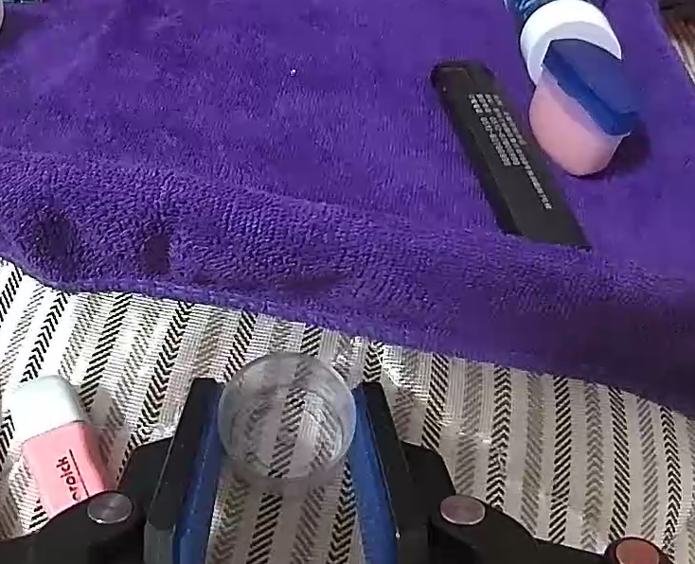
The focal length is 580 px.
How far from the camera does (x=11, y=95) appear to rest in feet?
0.562

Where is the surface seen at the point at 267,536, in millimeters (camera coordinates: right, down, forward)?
(-15, 53, 112)

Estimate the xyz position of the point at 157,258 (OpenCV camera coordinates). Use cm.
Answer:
(-4.1, -0.5, 12.3)

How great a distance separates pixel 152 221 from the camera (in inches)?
4.44

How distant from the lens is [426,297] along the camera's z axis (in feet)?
0.385

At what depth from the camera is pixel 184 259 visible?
0.397ft

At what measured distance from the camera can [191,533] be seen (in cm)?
7.8

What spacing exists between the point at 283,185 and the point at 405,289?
59mm

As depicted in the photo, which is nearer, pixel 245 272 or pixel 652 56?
pixel 245 272

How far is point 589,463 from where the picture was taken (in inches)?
4.99

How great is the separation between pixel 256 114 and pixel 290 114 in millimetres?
11

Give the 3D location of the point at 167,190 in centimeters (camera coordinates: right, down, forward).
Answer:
(-3.5, -1.8, 11.0)

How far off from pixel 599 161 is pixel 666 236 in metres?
0.032

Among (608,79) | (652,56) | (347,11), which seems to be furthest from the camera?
(347,11)

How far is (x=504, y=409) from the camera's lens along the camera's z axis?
0.437 feet

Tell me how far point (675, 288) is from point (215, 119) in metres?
0.137

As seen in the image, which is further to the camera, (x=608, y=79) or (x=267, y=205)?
(x=608, y=79)

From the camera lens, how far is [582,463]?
0.415ft

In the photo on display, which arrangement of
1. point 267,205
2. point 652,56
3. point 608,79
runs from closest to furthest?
point 267,205 < point 608,79 < point 652,56

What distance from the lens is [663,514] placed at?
0.120 meters

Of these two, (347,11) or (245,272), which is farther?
(347,11)

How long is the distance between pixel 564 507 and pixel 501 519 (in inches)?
2.08
